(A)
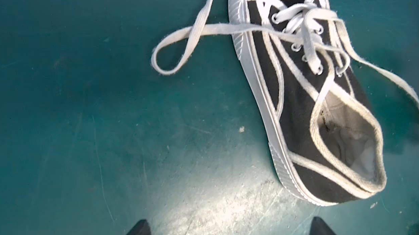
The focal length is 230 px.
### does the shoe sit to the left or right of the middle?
right

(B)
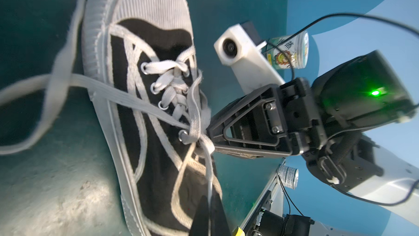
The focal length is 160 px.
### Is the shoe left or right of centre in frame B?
left

